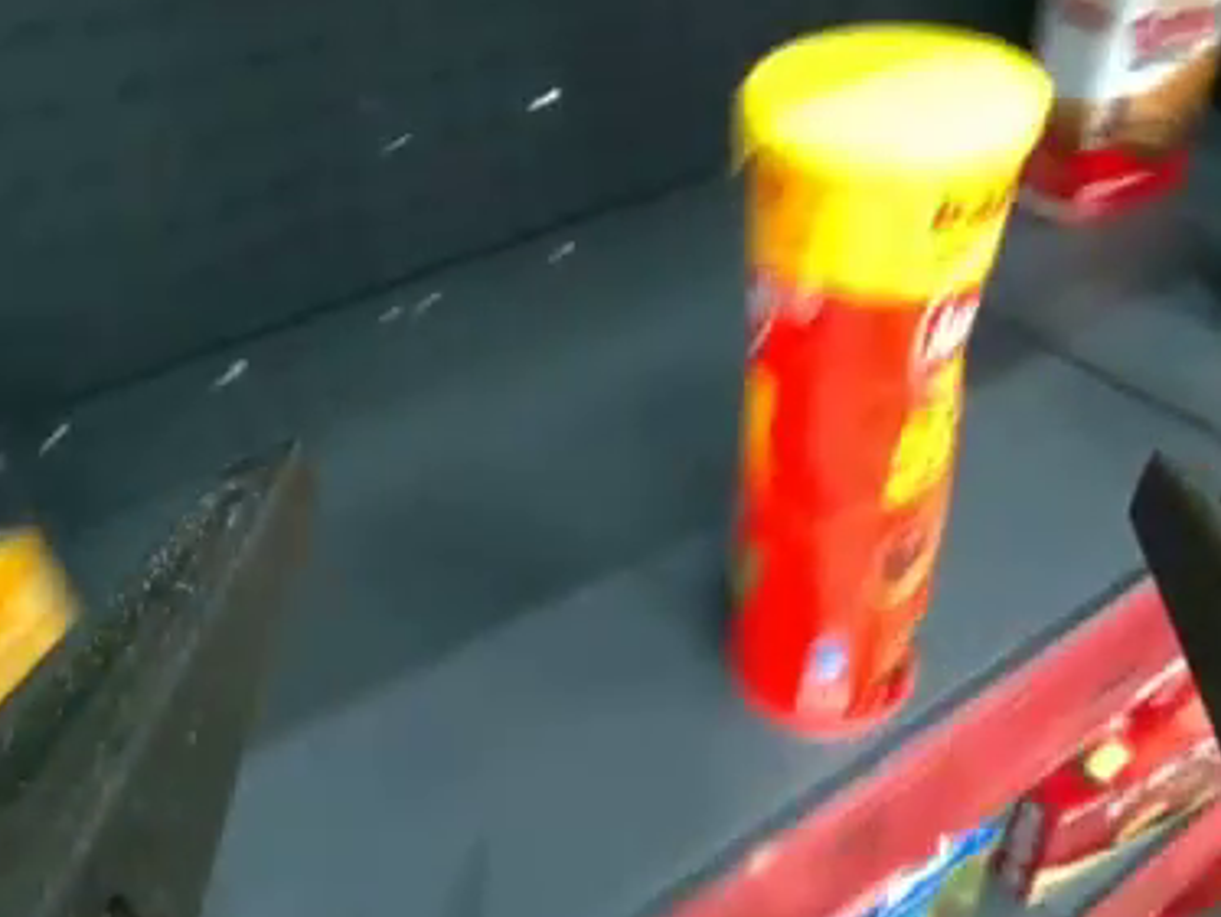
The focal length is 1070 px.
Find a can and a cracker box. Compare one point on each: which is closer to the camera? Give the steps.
Can: at (889, 119), depth ≈ 23.7 cm
Cracker box: at (1137, 17), depth ≈ 55.7 cm
Compare the depths: 23.7 < 55.7
Answer: can
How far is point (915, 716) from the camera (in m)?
0.36
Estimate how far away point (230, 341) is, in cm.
45.4
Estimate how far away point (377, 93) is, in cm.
43.3
